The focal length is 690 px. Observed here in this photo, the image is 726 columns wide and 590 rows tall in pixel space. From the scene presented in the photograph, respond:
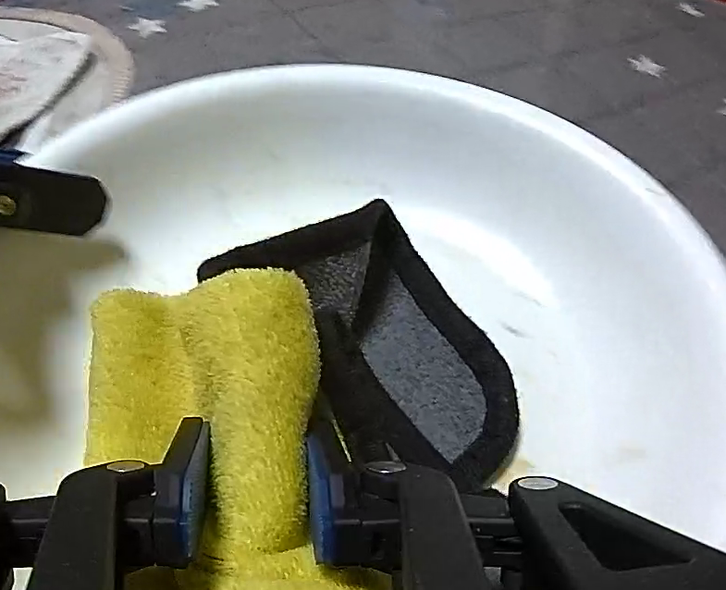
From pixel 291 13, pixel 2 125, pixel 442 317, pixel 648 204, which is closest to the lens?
pixel 442 317

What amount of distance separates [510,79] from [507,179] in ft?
0.394

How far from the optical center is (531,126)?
21.8cm

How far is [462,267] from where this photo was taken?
0.222 metres

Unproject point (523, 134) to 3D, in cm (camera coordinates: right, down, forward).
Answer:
(5.4, -5.2, 21.9)

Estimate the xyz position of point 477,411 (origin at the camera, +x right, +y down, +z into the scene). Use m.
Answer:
(0.027, 0.027, 0.158)

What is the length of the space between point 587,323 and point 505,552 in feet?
0.424

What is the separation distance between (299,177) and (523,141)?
3.06 inches

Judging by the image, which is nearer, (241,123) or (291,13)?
(241,123)

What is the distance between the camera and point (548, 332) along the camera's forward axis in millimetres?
205

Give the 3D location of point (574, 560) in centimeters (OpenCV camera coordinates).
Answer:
(2.4, 2.9, 7.0)

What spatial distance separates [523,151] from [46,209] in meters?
0.150

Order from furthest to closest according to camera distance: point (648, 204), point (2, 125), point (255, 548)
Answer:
point (2, 125) → point (648, 204) → point (255, 548)

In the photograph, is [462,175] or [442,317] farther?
[462,175]

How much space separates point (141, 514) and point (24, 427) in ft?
0.328

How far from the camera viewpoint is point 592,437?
18.0cm

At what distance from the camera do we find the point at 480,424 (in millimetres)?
157

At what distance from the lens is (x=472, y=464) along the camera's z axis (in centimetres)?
14.9

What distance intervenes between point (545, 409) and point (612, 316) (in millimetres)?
36

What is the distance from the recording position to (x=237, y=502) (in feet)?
0.369

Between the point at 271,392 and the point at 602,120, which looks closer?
the point at 271,392

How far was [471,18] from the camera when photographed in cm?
36.8

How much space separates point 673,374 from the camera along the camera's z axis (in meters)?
0.173
